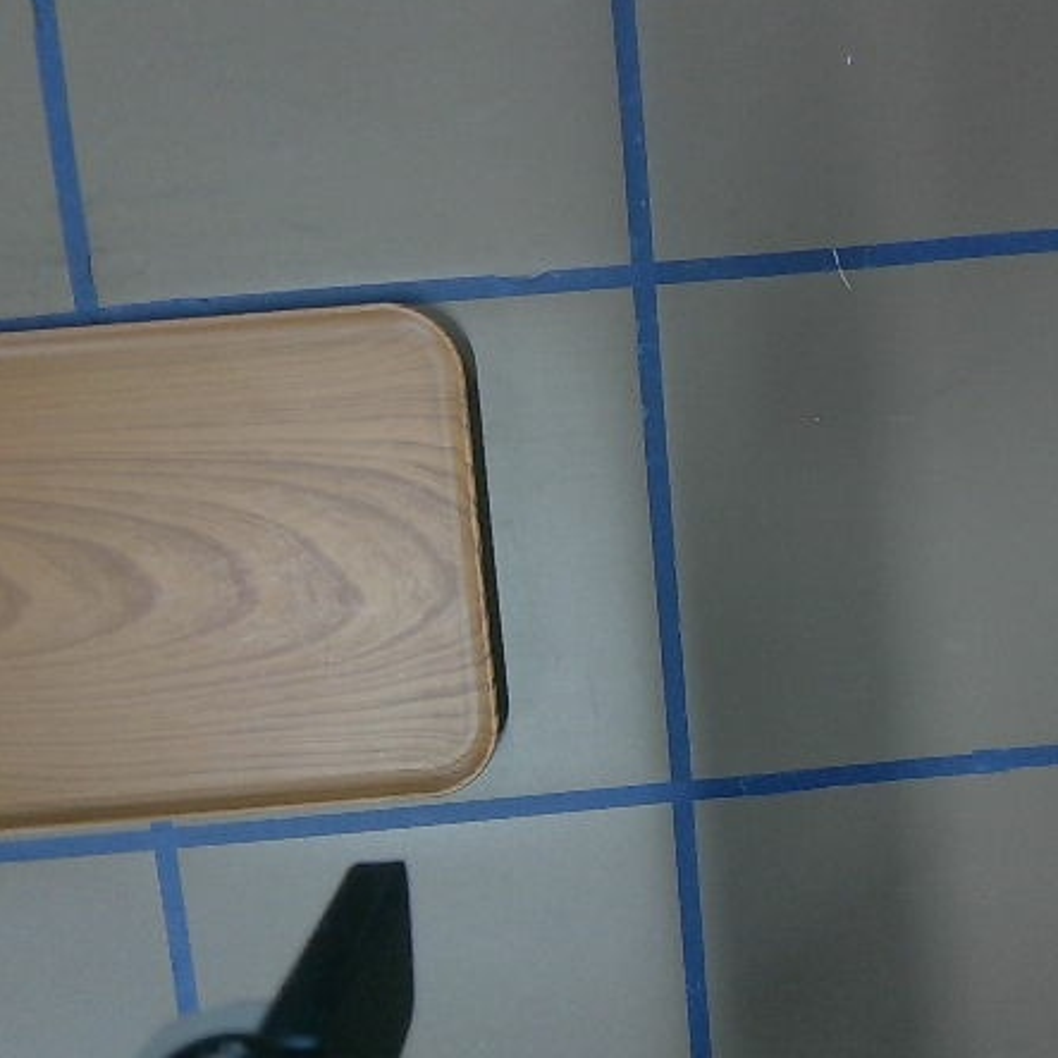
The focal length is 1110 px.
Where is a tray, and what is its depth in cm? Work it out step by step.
Pixel: (182, 545)
Edge pixels: (154, 322), (193, 810)
Apparent span = √((193 − 154)² + (810 − 322)²) = 490 px
True span ≈ 22.6 cm
Distance from the camera = focal length × true span ÷ apparent span = 1110 × 22.6 ÷ 490 = 51.2 cm
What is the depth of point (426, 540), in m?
0.503
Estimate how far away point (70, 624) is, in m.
0.503
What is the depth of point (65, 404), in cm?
49.0
